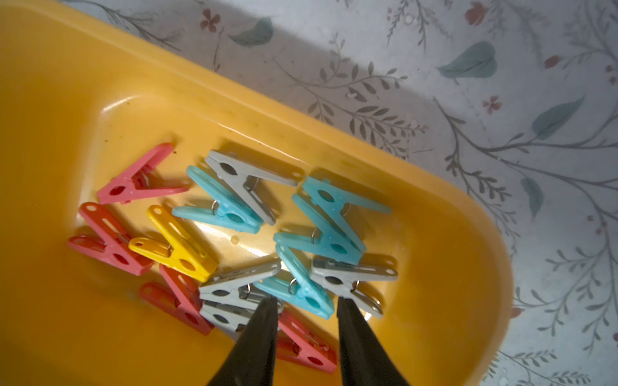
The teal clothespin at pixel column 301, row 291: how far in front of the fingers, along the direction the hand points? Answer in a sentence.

To be level with the teal clothespin at pixel column 301, row 291, the gripper must still advance 3.6 centimeters.

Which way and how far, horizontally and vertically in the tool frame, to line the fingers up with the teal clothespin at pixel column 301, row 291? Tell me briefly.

Move 0.4 centimeters left and 3.1 centimeters down.

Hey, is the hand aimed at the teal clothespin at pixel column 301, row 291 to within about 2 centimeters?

No.

